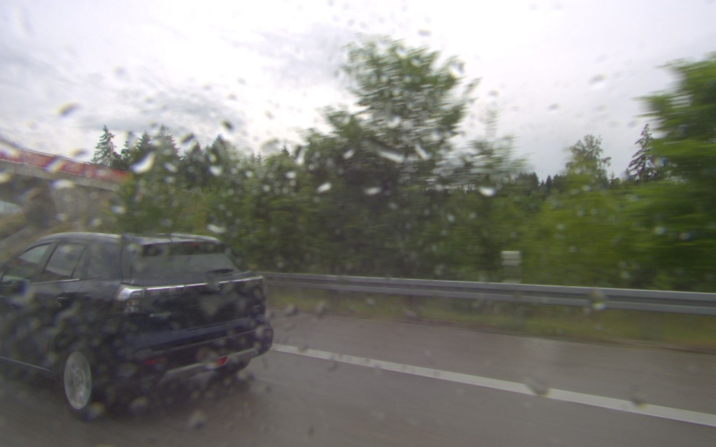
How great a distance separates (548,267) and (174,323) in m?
22.8

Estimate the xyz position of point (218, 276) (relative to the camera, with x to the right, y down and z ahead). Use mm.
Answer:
(-912, 336, 2906)

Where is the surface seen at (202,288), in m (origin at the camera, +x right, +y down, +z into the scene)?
(-1.01, 0.40, 2.89)

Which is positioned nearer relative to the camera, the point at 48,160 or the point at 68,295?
the point at 68,295

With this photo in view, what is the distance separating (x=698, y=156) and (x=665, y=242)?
5.68 feet

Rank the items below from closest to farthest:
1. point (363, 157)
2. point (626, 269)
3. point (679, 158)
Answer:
point (679, 158)
point (626, 269)
point (363, 157)

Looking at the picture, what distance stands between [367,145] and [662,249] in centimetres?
783

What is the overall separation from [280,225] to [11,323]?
10331mm

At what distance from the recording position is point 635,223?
918 cm

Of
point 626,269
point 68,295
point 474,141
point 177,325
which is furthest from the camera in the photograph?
point 474,141

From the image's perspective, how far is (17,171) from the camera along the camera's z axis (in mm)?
31898

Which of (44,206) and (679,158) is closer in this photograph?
(679,158)

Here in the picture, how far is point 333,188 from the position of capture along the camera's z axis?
39.5ft

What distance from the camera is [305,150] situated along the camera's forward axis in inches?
472

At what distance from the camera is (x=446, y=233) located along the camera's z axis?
1158 cm

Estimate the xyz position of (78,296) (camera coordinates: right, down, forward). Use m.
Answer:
(-2.51, 0.63, 4.04)

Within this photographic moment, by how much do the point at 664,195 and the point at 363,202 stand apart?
23.0ft

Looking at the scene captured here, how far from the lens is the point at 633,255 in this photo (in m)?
9.71

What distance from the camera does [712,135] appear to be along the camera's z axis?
8203 millimetres

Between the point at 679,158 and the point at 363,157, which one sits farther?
the point at 363,157

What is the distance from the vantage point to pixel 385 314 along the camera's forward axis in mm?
9293

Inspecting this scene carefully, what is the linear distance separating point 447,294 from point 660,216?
16.4ft

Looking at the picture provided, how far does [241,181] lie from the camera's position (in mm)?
17362
